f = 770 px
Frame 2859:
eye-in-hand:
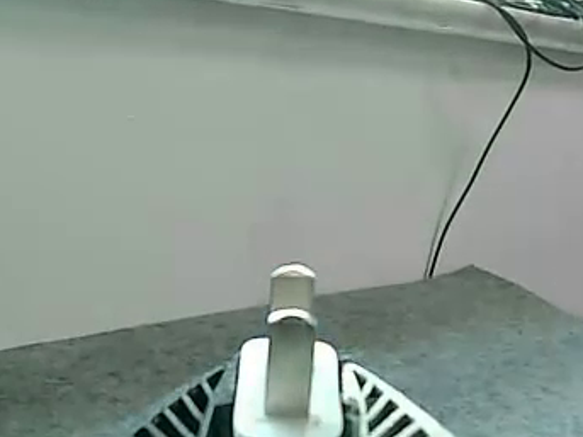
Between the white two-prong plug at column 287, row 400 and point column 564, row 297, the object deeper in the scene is point column 564, row 297.
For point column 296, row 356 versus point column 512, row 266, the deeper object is point column 512, row 266.
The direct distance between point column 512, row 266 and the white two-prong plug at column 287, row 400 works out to 31.6in.
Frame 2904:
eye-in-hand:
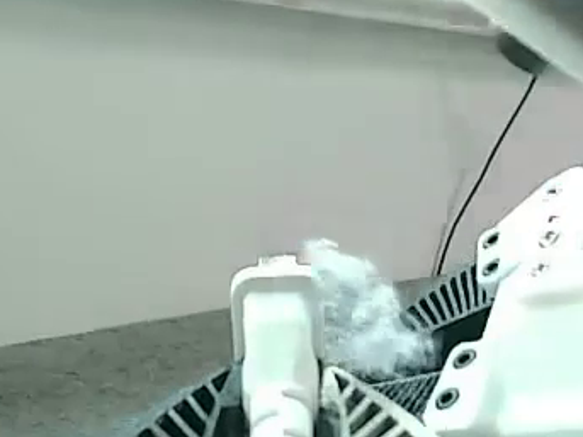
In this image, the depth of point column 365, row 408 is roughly 4.5in.
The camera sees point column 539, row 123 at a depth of 32.5in.
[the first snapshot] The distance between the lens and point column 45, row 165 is 20.0in.
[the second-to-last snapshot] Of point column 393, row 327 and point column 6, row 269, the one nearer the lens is point column 6, row 269.
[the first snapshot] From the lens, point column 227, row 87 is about 23.0in away.
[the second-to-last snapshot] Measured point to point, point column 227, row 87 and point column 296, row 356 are 19.3in apart.
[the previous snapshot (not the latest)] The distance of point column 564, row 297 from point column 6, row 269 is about 27.5in.
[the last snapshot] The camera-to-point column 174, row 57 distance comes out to 21.3in.
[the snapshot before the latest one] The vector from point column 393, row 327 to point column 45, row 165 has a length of 14.1in.
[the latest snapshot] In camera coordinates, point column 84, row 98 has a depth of 19.9in.
